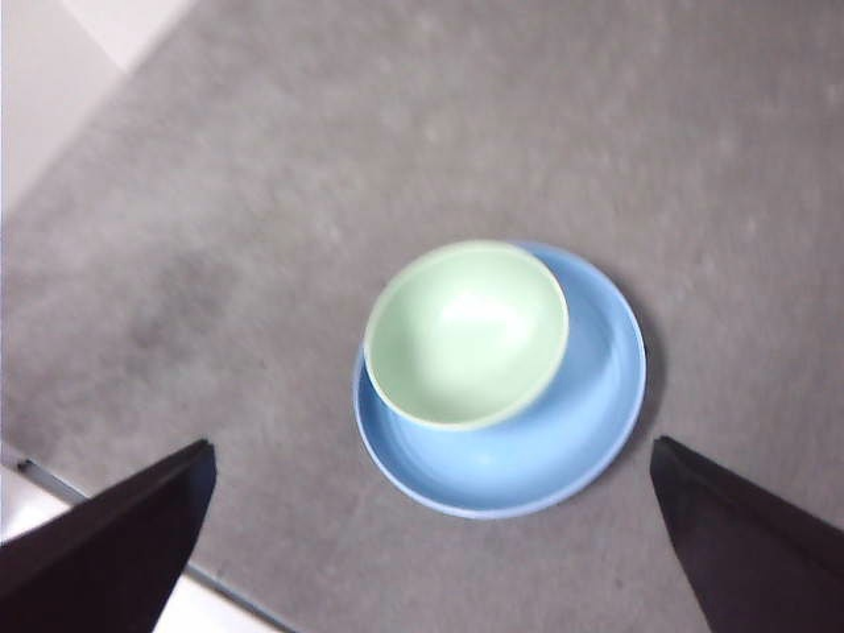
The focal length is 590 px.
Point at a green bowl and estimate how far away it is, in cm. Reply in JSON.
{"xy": [467, 329], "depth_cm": 44.8}
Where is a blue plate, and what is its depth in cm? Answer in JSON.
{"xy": [517, 467], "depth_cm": 38.6}
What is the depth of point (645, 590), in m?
0.34
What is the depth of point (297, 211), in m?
0.57
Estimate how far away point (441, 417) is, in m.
0.39
